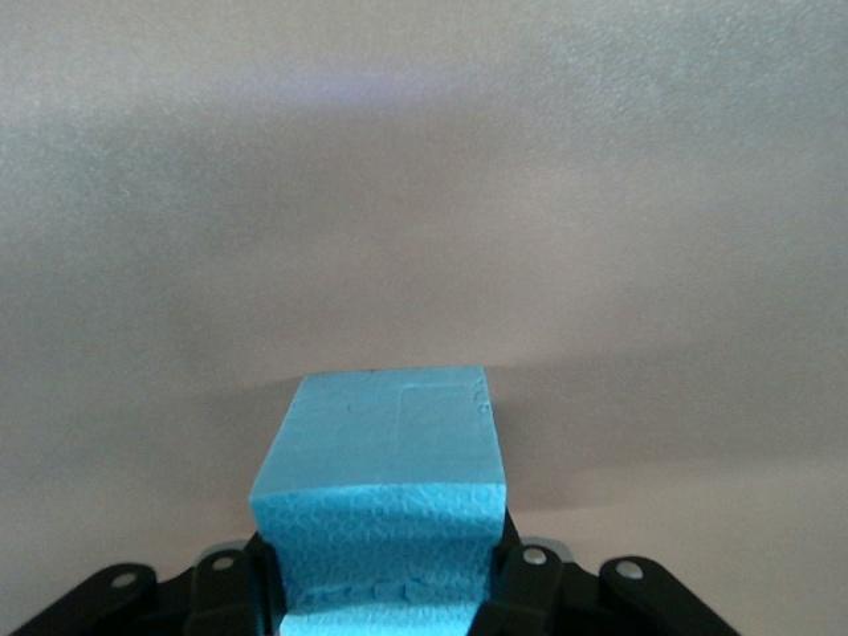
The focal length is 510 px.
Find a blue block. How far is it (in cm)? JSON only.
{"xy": [378, 497], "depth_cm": 11.2}
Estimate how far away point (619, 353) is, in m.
0.17
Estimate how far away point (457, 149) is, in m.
0.14
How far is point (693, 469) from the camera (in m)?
0.18
